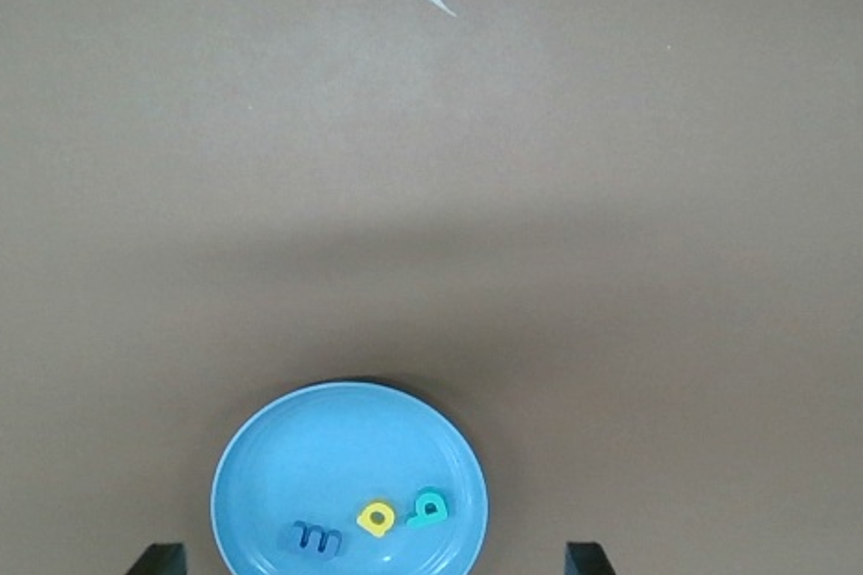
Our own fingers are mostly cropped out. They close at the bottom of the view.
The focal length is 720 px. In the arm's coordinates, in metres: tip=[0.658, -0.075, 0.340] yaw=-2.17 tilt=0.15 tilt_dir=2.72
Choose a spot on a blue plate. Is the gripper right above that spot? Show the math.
Blue plate: at (342, 444)
Spot straight below the gripper: (393, 266)
Gap right in the image ~ -0.041 m
Gap up in the image ~ -0.130 m
Image right, in the arm's axes = (cos(yaw), sin(yaw)) = (cos(-2.17), sin(-2.17)) = (-0.564, -0.826)
Image up, in the arm's axes = (-sin(yaw), cos(yaw)) = (0.826, -0.564)
Move = gap right * image right + gap up * image up = -0.041 * (-0.564, -0.826) + (-0.130) * (0.826, -0.564) = (-0.084, 0.107) m
Goal = tip + move = (0.658, -0.075) + (-0.084, 0.107) = (0.574, 0.032) m
Length of the move = sqrt((-0.084)**2 + 0.107**2) = 0.136 m
Lined up (within 0.02 m)? 0.136 >= 0.02, so no
